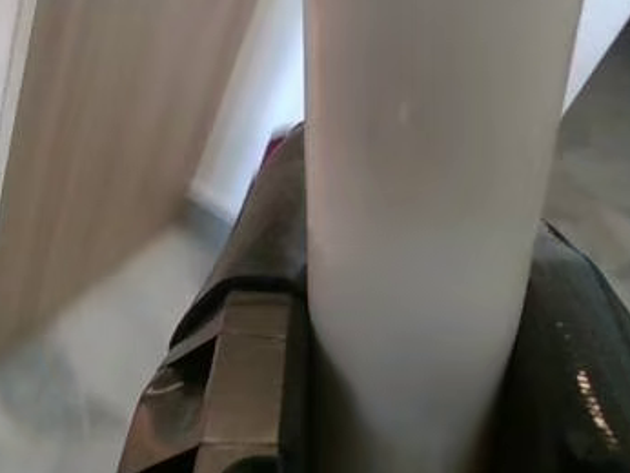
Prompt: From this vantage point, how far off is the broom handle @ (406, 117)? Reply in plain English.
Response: Somewhere near 56 millimetres.

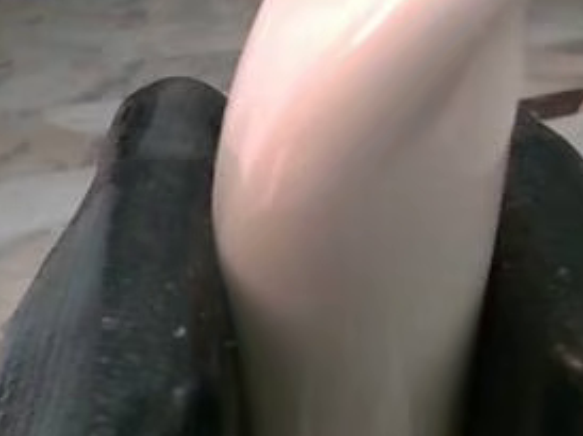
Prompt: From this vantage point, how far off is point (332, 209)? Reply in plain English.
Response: Somewhere near 59 millimetres.

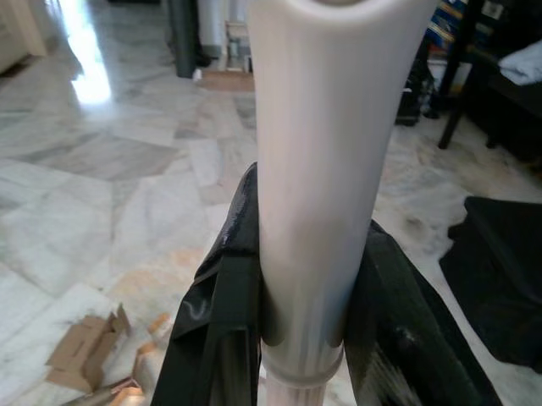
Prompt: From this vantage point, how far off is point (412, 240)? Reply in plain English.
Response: Somewhere near 1113 millimetres.

